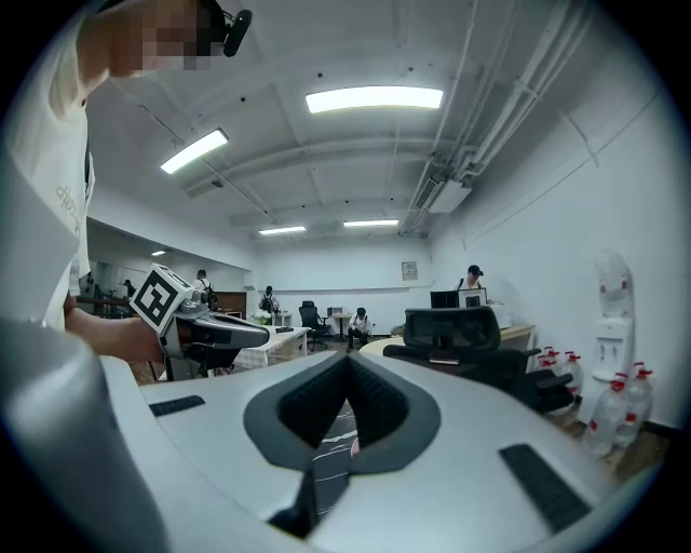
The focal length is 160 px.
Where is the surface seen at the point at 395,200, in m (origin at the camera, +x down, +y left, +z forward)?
(-1.695, -1.119, 3.526)

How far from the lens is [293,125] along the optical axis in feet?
5.758

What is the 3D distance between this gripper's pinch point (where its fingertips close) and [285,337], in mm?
1903

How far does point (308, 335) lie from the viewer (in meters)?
3.790

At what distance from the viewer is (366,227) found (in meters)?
4.454

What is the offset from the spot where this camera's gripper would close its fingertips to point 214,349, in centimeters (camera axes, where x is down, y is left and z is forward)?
(6.0, 19.1, 8.3)

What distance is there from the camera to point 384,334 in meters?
4.357

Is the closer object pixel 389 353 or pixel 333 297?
pixel 389 353

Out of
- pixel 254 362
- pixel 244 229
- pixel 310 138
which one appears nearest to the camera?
pixel 254 362

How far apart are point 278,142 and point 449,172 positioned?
275.6cm

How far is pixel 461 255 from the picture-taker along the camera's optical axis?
9.523 ft

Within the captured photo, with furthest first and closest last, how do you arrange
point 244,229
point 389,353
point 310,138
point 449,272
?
point 244,229
point 449,272
point 310,138
point 389,353

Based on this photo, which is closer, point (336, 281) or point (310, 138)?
point (310, 138)

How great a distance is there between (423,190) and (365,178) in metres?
1.115

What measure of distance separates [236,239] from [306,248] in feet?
6.998

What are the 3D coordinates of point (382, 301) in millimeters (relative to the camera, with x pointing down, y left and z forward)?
(808, -995, 4506)

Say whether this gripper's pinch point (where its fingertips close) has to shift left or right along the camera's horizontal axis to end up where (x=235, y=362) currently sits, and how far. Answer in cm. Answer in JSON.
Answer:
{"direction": "left", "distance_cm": 101.7}

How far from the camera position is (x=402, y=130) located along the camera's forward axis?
1.792 metres

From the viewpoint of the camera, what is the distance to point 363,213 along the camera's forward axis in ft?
12.728

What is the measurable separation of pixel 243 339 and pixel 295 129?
2.749m

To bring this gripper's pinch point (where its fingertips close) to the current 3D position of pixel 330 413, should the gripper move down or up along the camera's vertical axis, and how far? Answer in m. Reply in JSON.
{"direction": "down", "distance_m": 0.035}

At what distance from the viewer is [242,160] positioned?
224.3 cm

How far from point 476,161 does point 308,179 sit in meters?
2.801

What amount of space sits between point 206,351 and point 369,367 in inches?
9.91

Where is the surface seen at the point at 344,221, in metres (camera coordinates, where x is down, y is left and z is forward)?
(-1.090, 0.053, 3.372)

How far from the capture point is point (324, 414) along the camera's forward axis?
79 mm

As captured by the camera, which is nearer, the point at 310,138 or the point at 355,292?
the point at 310,138
